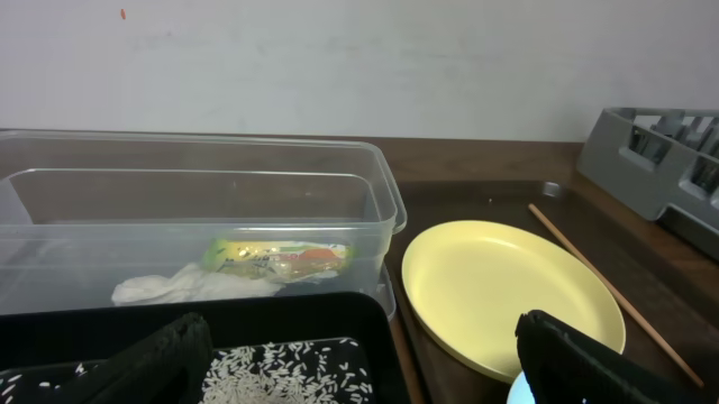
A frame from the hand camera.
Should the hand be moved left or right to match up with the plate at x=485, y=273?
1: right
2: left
1
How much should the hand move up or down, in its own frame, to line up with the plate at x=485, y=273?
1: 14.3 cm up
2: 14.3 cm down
2
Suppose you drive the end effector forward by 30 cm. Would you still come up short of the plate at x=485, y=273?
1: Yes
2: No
2
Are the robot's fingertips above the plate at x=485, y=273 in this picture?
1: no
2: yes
1
